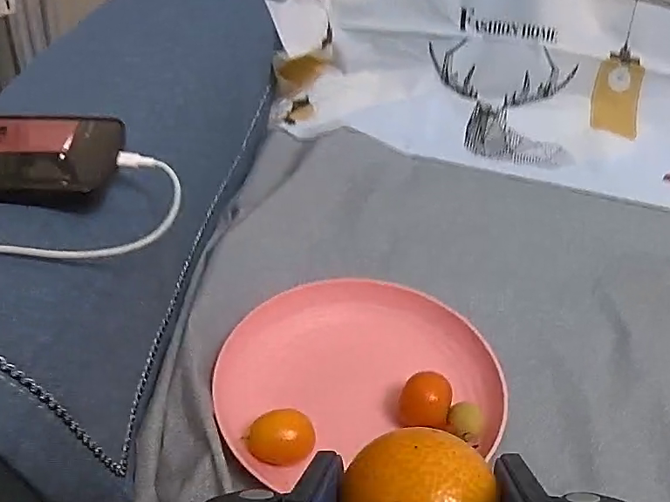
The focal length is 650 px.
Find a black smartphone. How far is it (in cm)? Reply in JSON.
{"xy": [3, 159], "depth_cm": 32.6}
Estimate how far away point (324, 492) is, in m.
0.118
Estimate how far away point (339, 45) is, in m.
0.750
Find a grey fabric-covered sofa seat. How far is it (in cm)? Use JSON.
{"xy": [527, 269], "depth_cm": 58.5}
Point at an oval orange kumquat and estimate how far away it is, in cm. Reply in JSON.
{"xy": [281, 435], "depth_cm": 39.4}
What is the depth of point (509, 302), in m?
0.550
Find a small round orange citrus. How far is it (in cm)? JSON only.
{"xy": [425, 396], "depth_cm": 42.4}
